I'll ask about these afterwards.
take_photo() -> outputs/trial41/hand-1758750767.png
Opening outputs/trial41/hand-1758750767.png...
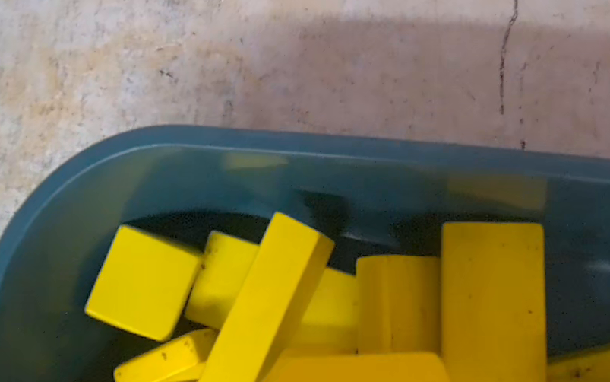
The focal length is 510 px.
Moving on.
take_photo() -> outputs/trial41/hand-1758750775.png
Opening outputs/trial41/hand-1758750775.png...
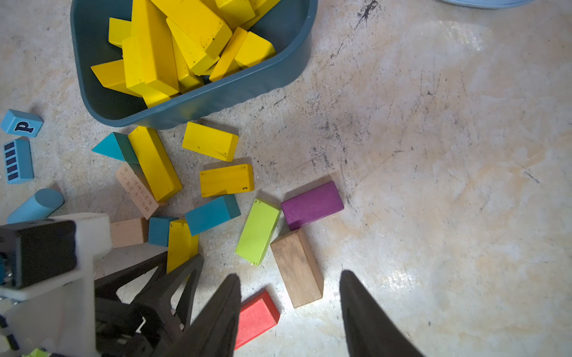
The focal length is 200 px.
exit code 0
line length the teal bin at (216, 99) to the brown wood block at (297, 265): 17cm.
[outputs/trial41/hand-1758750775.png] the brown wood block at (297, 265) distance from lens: 19cm.
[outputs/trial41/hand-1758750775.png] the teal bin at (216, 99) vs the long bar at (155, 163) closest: The teal bin.
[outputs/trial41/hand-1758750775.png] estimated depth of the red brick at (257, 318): 21cm.
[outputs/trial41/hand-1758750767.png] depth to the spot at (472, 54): 19cm.
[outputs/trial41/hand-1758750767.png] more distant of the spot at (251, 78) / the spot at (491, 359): The spot at (251, 78).
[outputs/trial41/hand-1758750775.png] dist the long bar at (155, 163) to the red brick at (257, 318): 20cm.
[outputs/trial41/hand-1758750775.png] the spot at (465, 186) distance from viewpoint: 19cm.
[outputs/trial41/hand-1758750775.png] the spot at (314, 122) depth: 22cm.
